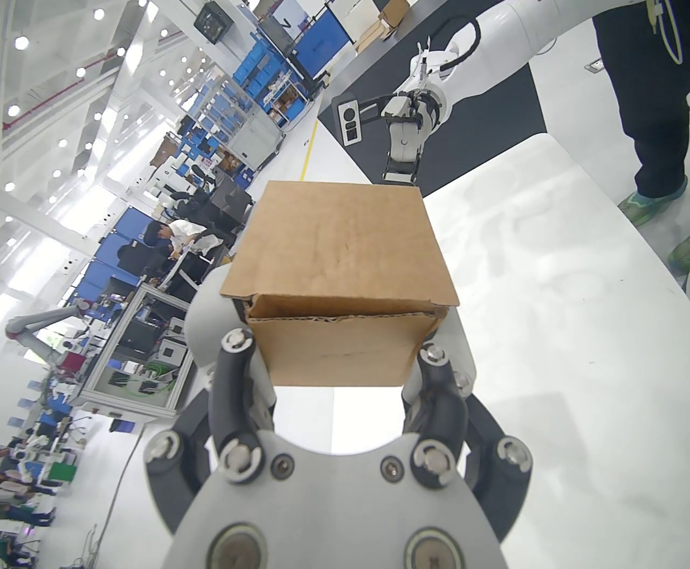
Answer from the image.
[INFO] less depth (the point at (x=134, y=325) vs the carton at (x=336, y=269)): the carton at (x=336, y=269)
[INFO] range to the point at (x=182, y=164): 4.14 meters
[INFO] the point at (x=244, y=82) camera range: 5.55 meters
[INFO] 3D dist the point at (x=194, y=71) to the carton at (x=336, y=269): 8.06 meters
[INFO] the point at (x=192, y=55) observed depth: 5.41 meters
